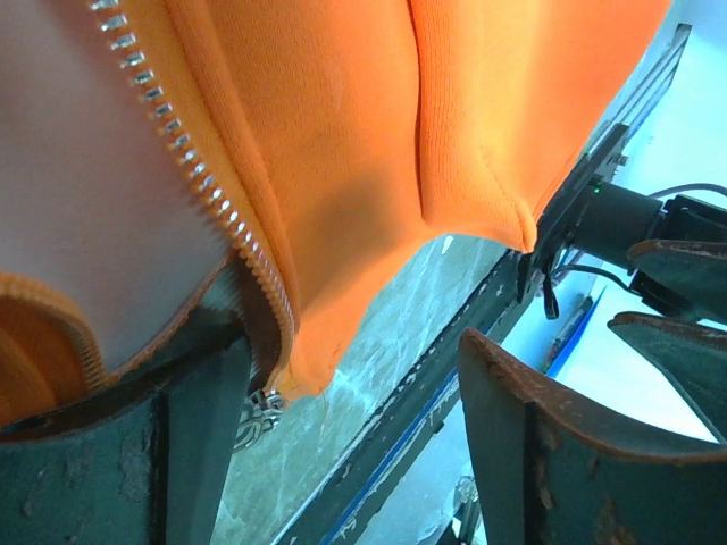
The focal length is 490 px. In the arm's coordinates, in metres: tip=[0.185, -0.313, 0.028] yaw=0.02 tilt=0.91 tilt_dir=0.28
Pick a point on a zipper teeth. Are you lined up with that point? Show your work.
Zipper teeth: at (167, 131)
Going straight down, the gripper lands at: (326, 319)
Offset right in the image ~ -0.041 m
Offset up in the image ~ 0.077 m
Image right, in the arm's axes = (cos(yaw), sin(yaw)) = (cos(0.02), sin(0.02)) = (1.000, 0.020)
Image up, in the arm's axes = (-sin(yaw), cos(yaw)) = (-0.020, 1.000)
Move = offset right * image right + offset up * image up = -0.041 * (1.000, 0.020) + 0.077 * (-0.020, 1.000) = (-0.043, 0.076) m
New position = tip + move = (0.185, -0.313) + (-0.043, 0.076) = (0.142, -0.237) m
Length of the move = sqrt((-0.043)**2 + 0.076**2) = 0.087 m
Lined up (within 0.02 m)? 0.087 >= 0.02, so no
